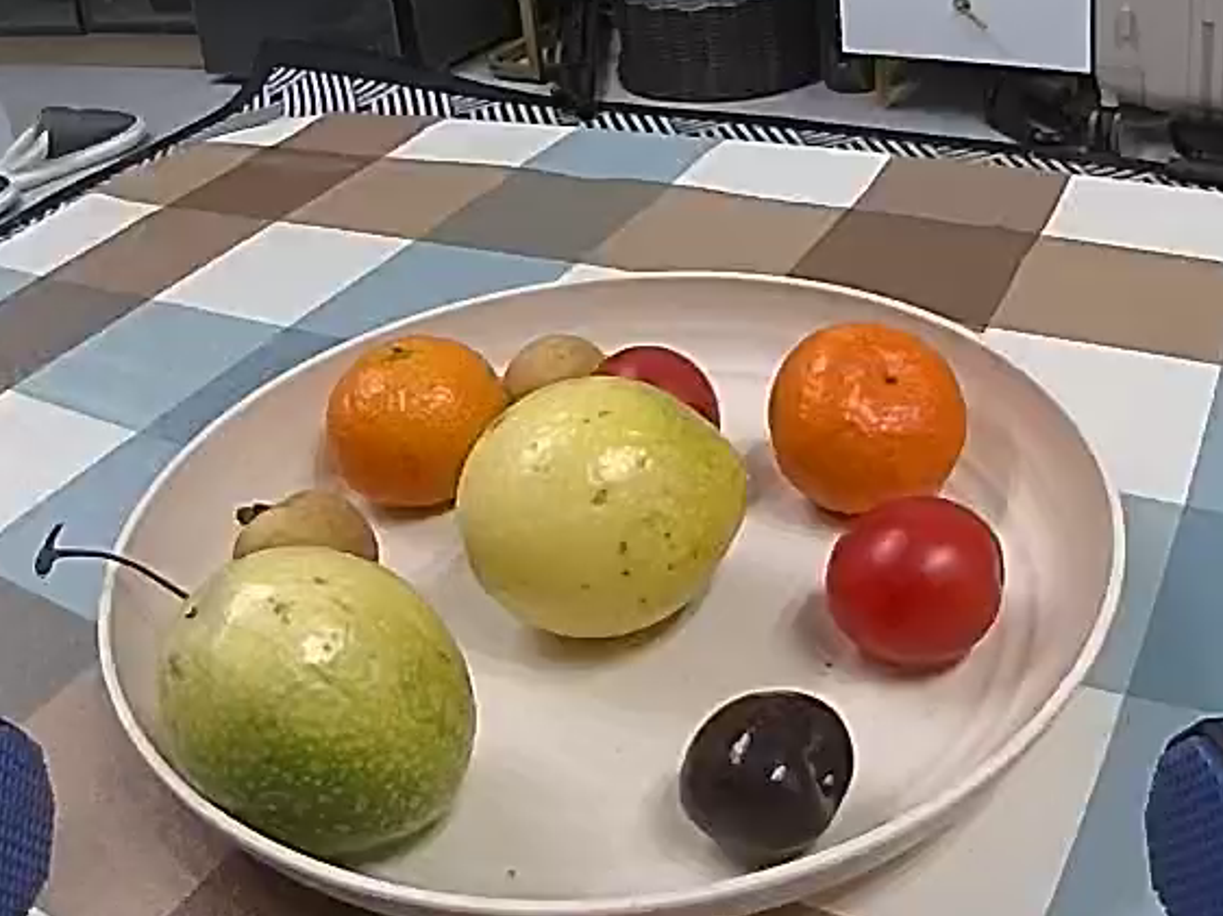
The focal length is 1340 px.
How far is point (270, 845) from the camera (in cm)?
19.1
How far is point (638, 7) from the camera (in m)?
1.99
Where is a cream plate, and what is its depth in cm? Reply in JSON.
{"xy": [566, 832], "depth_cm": 22.2}
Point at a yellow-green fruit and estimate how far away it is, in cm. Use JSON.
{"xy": [603, 499], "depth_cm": 24.0}
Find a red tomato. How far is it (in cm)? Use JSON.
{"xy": [919, 577], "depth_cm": 23.7}
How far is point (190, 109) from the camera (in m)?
2.32
